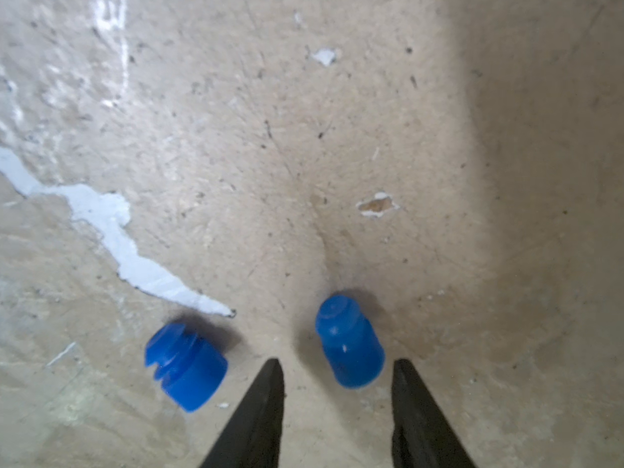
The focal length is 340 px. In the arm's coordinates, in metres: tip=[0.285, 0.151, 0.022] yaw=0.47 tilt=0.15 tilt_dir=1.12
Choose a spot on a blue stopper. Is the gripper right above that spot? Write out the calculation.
Blue stopper: pixel (353, 350)
Where the gripper would land: (338, 379)
Offset right in the picture ≈ 0.004 m
Offset up in the picture ≈ 0.010 m
Picture right, in the arm's axes = (cos(yaw), sin(yaw)) = (cos(0.47), sin(0.47)) = (0.892, 0.453)
Picture up, in the arm's axes = (-sin(yaw), cos(yaw)) = (-0.453, 0.892)
Move = offset right × picture right + offset up × picture up = 0.004 × (0.892, 0.453) + 0.010 × (-0.453, 0.892) = (-0.001, 0.011) m
New position = tip + move = (0.285, 0.151) + (-0.001, 0.011) = (0.284, 0.162) m
Distance to move = √((-0.001)² + 0.011²) = 0.011 m
Lined up (within 0.02 m)? 0.011 < 0.02, so yes
